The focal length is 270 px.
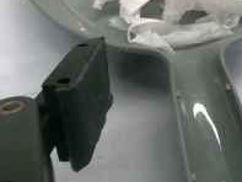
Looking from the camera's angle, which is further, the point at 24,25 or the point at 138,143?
the point at 24,25

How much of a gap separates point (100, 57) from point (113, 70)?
5.9cm

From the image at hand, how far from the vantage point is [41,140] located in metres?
0.069

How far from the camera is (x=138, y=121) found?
14.5 cm

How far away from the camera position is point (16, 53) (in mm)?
171

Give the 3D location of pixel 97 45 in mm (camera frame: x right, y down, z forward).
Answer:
(-8, -17, 103)

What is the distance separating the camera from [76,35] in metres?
0.156

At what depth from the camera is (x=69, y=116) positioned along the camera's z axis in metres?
0.082

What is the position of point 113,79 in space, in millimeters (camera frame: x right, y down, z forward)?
(-3, -7, 157)

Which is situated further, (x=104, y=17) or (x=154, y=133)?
(x=104, y=17)

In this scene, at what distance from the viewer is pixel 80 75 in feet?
0.275

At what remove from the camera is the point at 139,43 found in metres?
0.145

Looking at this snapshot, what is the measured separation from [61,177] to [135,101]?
0.052 meters

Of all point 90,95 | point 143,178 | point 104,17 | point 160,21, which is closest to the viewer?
point 90,95

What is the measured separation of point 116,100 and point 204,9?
0.073 metres

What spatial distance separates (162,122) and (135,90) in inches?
0.95

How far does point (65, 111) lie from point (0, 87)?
0.096m

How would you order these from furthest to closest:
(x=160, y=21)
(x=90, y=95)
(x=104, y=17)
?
(x=104, y=17), (x=160, y=21), (x=90, y=95)

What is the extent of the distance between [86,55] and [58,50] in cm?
7.8

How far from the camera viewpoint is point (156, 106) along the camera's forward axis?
0.482ft

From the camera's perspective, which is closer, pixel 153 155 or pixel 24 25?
pixel 153 155

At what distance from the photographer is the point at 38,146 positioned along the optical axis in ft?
0.219

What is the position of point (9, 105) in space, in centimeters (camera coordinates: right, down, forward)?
(-3.1, 0.4, 8.3)
